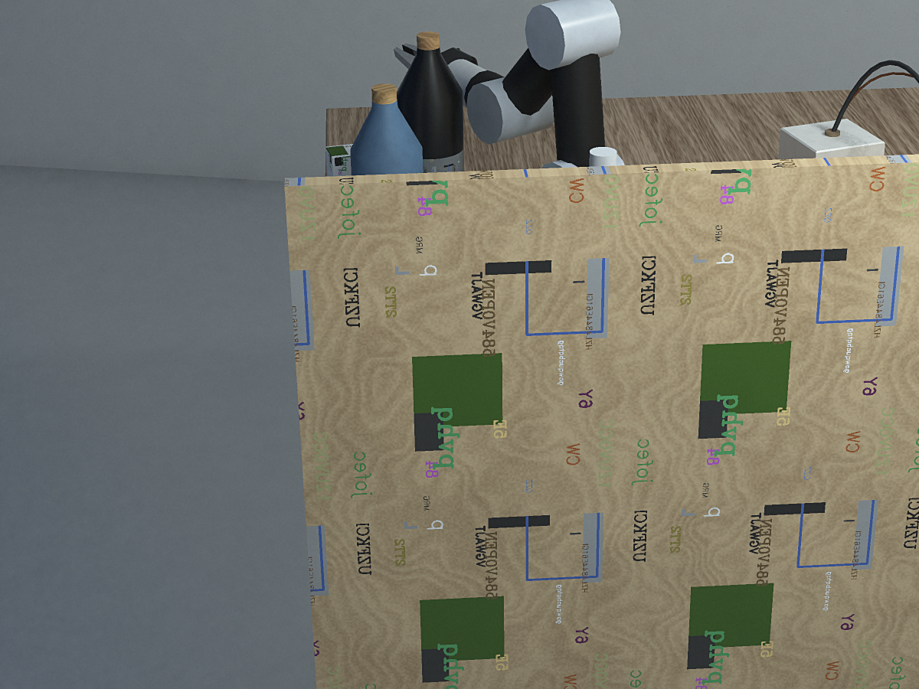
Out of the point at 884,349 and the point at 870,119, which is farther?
the point at 870,119

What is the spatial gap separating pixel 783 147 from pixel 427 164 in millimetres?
545

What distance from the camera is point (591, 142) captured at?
93.62 inches

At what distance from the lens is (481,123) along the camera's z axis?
2475 millimetres

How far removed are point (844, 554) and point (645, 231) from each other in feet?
1.385

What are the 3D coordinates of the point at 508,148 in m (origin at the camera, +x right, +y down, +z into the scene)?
(0.078, -0.308, 2.883)

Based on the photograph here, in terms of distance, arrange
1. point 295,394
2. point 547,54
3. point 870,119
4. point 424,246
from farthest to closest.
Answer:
1. point 295,394
2. point 870,119
3. point 547,54
4. point 424,246

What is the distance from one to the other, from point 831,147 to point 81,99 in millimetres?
2782

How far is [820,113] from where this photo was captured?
3.005 m

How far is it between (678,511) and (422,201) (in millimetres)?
421

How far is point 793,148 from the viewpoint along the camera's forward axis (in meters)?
2.588

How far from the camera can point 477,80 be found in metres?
2.508

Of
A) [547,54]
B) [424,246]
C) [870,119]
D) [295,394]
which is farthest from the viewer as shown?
[295,394]

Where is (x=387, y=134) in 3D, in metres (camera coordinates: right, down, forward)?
(-0.086, -0.252, 2.193)

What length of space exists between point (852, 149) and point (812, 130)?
8.0 centimetres

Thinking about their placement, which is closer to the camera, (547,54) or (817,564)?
(817,564)

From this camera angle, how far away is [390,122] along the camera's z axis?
86.40 inches

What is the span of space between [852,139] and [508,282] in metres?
1.036

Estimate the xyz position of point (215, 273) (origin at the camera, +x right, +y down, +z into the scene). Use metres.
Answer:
(-0.575, -0.167, 4.314)

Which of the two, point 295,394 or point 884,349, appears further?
point 295,394

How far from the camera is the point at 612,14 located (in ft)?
7.674

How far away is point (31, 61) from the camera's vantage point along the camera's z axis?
4823 millimetres

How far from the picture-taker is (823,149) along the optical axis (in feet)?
8.315
